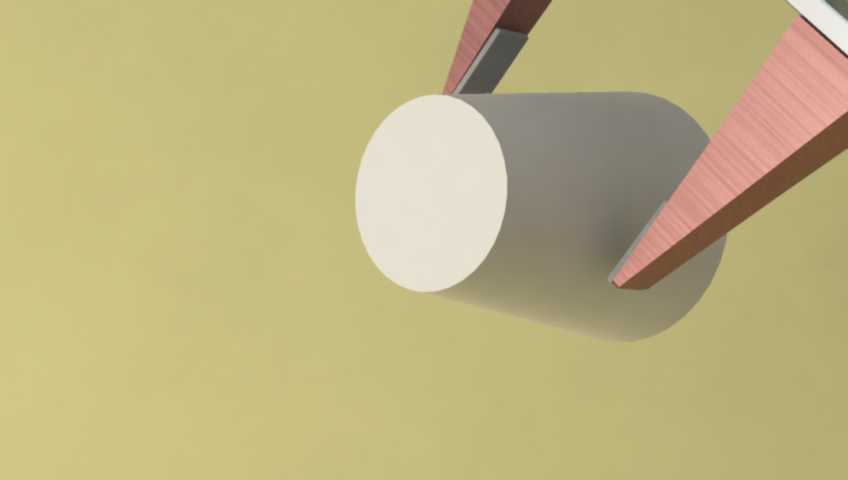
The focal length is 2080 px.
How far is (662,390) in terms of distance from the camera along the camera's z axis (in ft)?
2.249

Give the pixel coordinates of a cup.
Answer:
(532,205)

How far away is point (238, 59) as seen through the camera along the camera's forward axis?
2.504 ft

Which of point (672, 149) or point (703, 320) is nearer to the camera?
point (672, 149)

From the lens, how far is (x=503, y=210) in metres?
0.486

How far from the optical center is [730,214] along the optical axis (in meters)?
0.492

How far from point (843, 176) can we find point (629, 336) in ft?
0.649

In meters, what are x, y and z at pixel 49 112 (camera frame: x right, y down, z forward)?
(-0.136, -0.046, 0.757)

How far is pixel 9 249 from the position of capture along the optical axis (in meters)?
0.729

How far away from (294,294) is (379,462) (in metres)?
0.070

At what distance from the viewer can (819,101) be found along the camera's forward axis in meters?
0.469

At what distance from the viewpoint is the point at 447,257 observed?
1.628ft

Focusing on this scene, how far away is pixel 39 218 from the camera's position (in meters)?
0.735

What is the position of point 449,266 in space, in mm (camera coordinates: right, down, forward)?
(6, 6, 496)

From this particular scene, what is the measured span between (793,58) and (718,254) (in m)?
0.081

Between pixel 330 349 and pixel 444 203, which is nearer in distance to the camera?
pixel 444 203

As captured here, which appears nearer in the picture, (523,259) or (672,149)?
(523,259)

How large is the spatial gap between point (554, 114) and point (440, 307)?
0.204 metres
